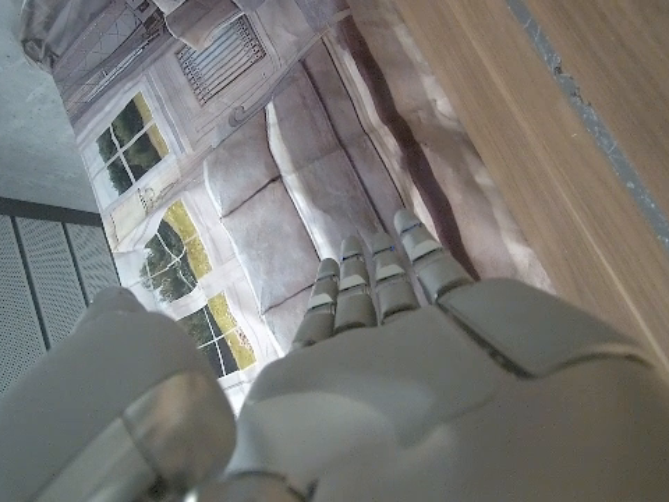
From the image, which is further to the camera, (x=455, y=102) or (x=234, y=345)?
(x=234, y=345)

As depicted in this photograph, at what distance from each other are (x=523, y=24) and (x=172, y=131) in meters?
0.70

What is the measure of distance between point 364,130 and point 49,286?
1410 mm

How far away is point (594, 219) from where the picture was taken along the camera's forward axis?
32.2 centimetres

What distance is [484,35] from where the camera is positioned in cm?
35.9

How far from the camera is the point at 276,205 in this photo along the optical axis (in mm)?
554

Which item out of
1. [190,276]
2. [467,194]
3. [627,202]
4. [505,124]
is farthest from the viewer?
[190,276]

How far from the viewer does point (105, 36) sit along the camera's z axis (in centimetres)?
77.1

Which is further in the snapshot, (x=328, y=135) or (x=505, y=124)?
(x=328, y=135)

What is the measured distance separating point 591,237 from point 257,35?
694 millimetres

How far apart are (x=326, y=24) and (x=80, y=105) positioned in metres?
0.67

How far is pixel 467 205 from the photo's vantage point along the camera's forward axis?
52.0 cm

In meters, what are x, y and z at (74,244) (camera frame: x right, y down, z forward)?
(-1.184, -0.025, 1.359)

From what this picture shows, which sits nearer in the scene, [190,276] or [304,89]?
[304,89]

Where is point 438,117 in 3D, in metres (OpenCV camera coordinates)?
(0.177, -0.209, 0.547)

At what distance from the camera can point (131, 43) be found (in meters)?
0.76

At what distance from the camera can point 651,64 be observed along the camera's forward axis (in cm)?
20.0

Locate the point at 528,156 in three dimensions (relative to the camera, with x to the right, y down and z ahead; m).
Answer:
(0.232, -0.103, 0.386)

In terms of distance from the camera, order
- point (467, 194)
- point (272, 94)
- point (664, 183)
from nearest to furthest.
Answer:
point (664, 183)
point (467, 194)
point (272, 94)

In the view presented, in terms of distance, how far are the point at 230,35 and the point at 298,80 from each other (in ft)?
0.84

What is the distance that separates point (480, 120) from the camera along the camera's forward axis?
0.47 m

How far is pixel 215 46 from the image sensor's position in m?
0.70

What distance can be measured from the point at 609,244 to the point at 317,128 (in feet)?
1.41
